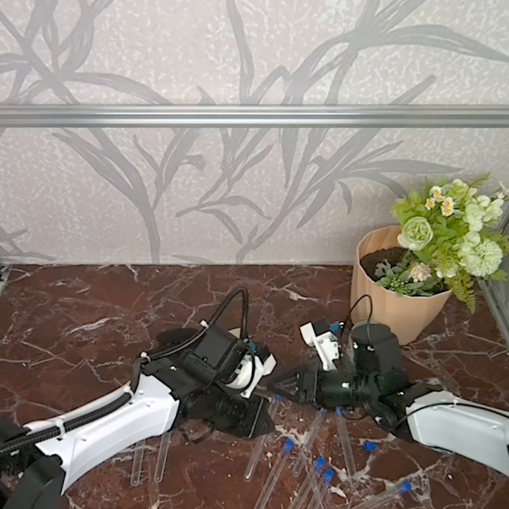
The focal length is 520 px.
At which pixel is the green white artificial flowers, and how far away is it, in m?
(441, 253), 0.882 m
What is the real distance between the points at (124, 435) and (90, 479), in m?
0.401
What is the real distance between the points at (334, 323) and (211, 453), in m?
0.322
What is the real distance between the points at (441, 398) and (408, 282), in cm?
35.1
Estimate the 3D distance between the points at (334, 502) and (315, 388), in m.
0.232
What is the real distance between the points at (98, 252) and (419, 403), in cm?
83.8
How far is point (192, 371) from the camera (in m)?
0.692
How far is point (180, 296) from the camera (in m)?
1.182
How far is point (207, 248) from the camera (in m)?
1.235
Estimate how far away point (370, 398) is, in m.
0.719
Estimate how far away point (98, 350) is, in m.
1.086
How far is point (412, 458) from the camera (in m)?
0.928
